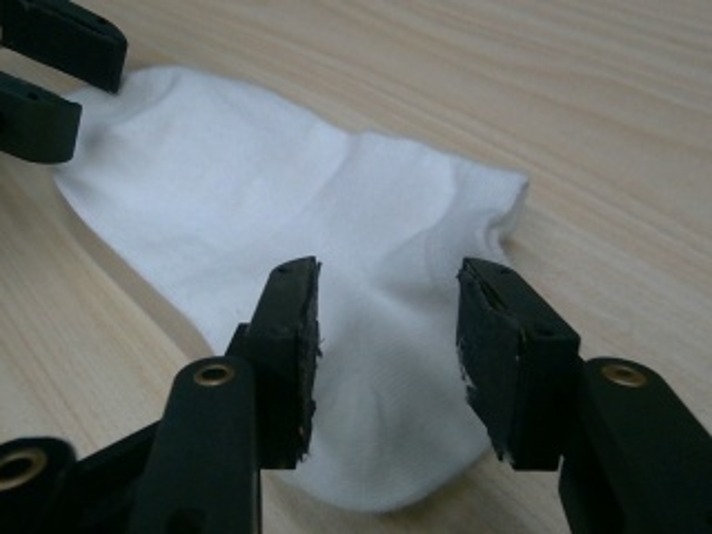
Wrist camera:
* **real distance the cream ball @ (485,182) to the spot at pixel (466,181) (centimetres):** can't see any cream ball
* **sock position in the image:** (279,212)
